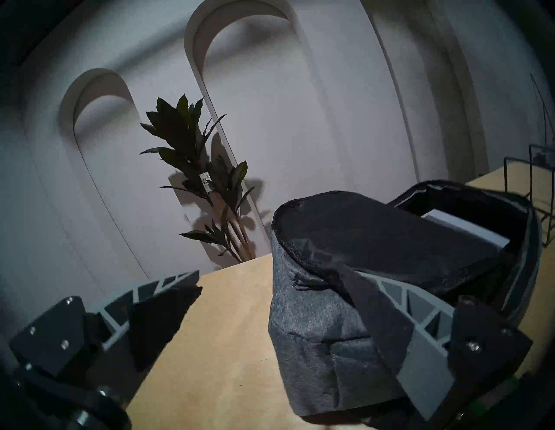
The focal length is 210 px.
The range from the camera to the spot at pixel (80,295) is 155.8 cm.
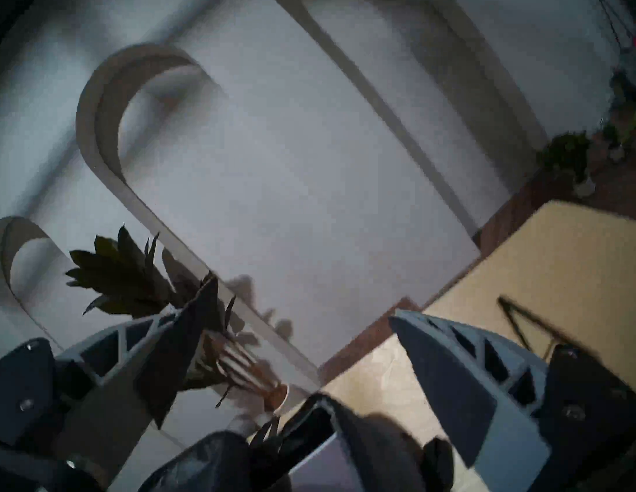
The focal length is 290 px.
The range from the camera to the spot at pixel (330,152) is 141.9 cm.
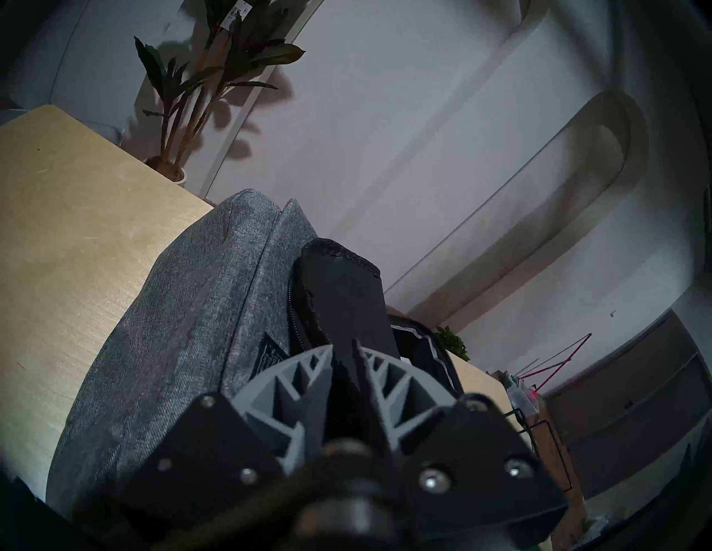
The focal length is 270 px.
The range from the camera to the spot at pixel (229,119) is 118.4 cm.
